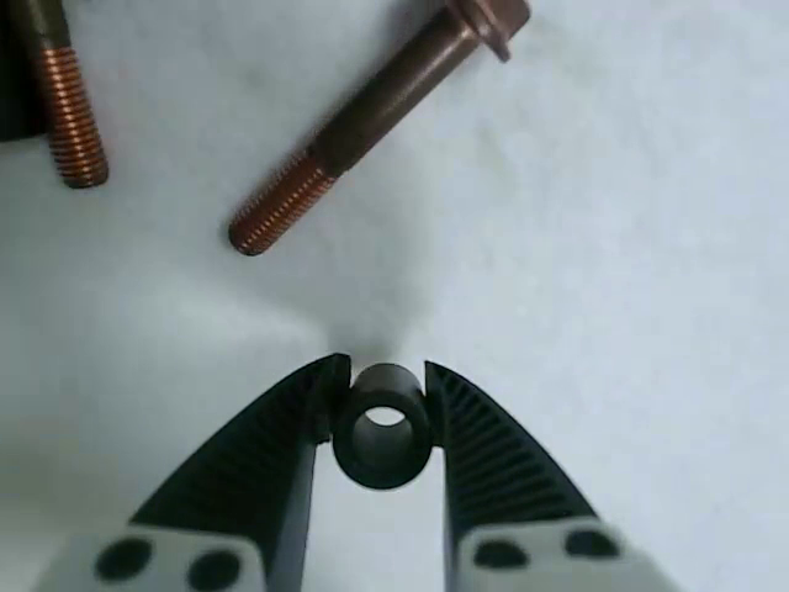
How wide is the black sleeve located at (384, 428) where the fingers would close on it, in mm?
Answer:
21 mm.
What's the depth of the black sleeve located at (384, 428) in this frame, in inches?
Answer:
5.0 in.
